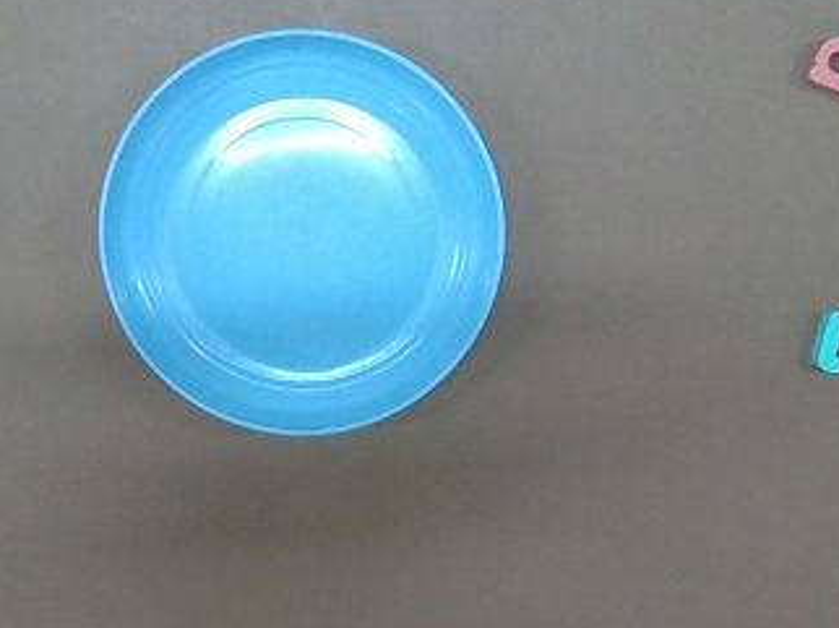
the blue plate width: 8in
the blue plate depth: 20in
